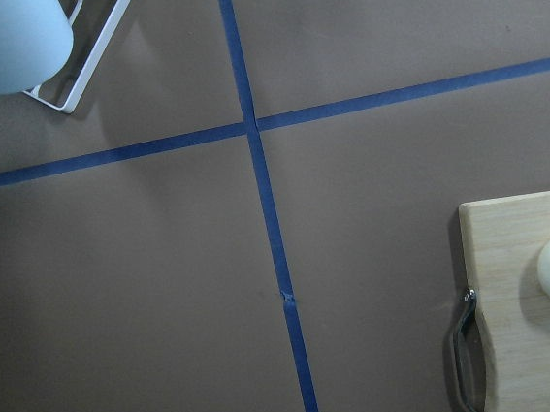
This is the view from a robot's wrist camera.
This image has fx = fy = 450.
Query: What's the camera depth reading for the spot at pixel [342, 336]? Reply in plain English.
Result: The distance between the lens and the spot at pixel [342, 336] is 33.7 centimetres.
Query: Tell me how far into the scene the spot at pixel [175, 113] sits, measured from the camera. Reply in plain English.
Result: As far as I can tell, the spot at pixel [175, 113] is 33.7 centimetres from the camera.
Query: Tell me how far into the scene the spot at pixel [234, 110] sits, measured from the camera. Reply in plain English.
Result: Looking through the camera, the spot at pixel [234, 110] is about 33.7 centimetres away.
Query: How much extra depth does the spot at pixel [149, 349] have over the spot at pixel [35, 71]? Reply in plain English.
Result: Relative to the camera, the spot at pixel [149, 349] is deeper than the spot at pixel [35, 71] by 7.1 centimetres.
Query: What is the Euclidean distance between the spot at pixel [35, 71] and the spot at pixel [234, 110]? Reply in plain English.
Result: The distance from the spot at pixel [35, 71] to the spot at pixel [234, 110] is 13.2 centimetres.
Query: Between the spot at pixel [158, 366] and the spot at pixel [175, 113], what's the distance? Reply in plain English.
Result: As the crow flies, the spot at pixel [158, 366] to the spot at pixel [175, 113] is 19.0 centimetres.
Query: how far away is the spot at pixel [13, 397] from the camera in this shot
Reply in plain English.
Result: The camera sees the spot at pixel [13, 397] at a depth of 33.7 centimetres.
